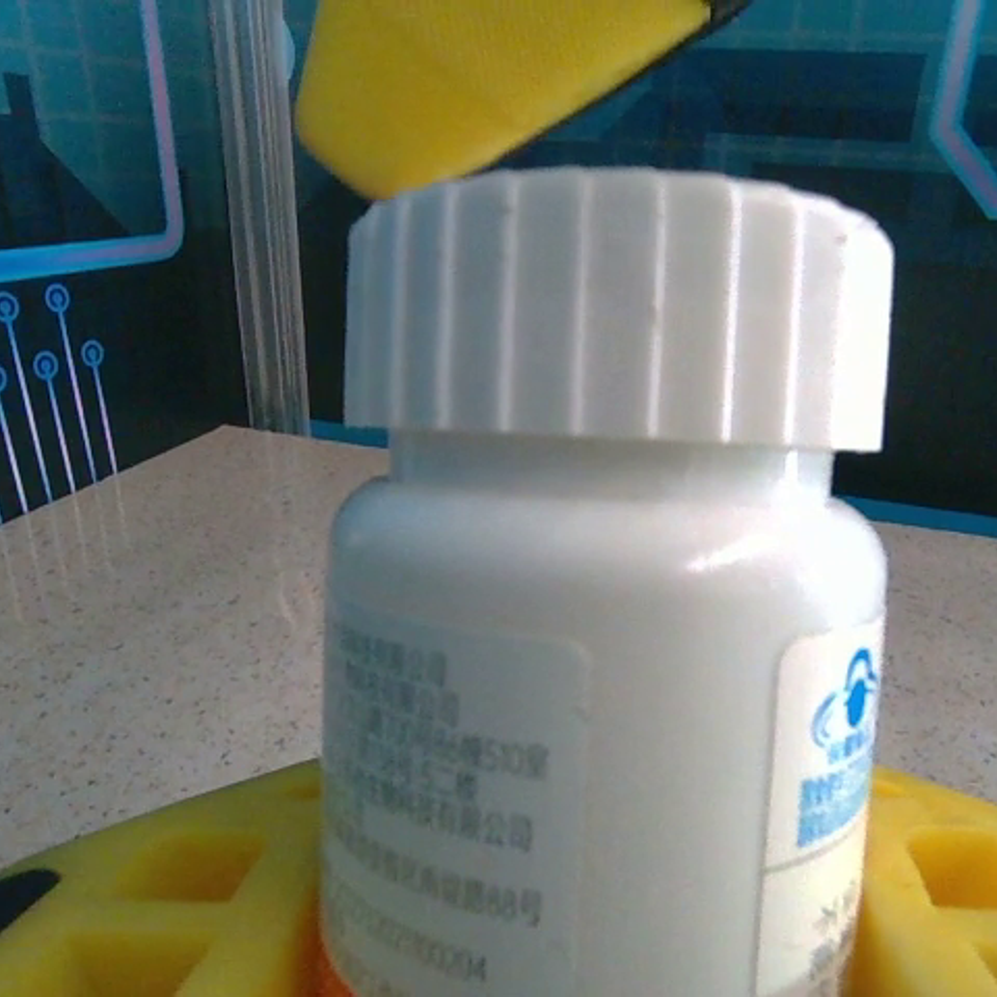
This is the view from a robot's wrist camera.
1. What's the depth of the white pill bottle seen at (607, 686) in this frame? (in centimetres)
5.1 centimetres.
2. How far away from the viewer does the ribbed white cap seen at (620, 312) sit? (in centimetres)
5.1 centimetres.
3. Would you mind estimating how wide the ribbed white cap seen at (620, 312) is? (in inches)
0.7 inches.
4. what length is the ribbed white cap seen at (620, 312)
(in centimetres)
4.1 centimetres.
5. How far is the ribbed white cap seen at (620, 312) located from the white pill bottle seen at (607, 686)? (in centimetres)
2.3 centimetres.
